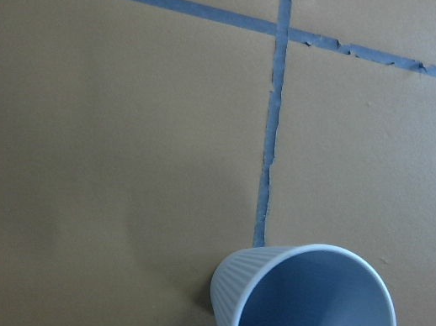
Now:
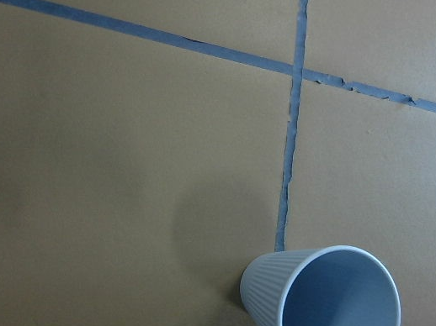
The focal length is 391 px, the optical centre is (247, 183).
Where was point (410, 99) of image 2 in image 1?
[420, 65]
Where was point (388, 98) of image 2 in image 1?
[393, 64]
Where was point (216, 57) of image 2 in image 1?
[181, 13]
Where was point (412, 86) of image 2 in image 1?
[424, 50]
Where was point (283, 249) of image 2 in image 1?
[262, 243]
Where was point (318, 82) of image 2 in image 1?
[308, 44]
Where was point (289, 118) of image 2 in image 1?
[272, 88]
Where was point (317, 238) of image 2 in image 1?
[305, 230]
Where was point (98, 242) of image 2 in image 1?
[34, 235]
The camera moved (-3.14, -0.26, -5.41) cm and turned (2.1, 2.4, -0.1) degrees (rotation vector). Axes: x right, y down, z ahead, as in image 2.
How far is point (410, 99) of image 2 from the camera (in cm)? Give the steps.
Same point in image 1: (420, 65)
Lens distortion: small
Without the rotation = (420, 65) rotated by (-2.1, -2.4, 0.1) degrees = (399, 83)
Parallax in y = 83 - 99 = -16 px
Pixels from centre = 83 - 183 = -100 px
Depth = (focal length * move down - pixels from centre * move ahead) / parallax = (391 * (-0.26) - (-100) * (-5.41)) / (-16) = (-101.66 - 541) / (-16) = -642.66 / (-16) = 40.2 cm
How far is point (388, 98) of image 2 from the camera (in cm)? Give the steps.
Same point in image 1: (393, 64)
Lens distortion: small
Without the rotation = (393, 64) rotated by (-2.1, -2.4, 0.1) degrees = (373, 81)
Parallax in y = 81 - 98 = -17 px
Pixels from centre = 81 - 183 = -102 px
Depth = (focal length * move down - pixels from centre * move ahead) / parallax = (391 * (-0.26) - (-102) * (-5.41)) / (-17) = (-101.66 - 551.82) / (-17) = -653.48 / (-17) = 38.4 cm
